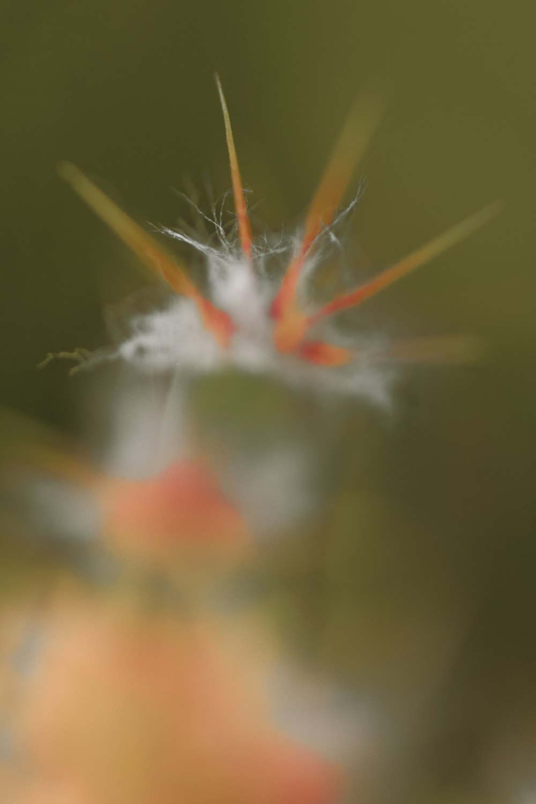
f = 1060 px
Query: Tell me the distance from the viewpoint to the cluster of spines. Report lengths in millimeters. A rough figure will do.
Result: 37 mm.
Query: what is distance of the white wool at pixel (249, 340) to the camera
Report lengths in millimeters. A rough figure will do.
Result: 36 mm.
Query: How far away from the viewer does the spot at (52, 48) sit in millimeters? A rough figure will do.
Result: 39 mm.
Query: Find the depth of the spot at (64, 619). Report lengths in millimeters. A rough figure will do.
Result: 37 mm.
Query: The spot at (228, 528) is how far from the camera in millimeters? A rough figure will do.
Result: 37 mm.
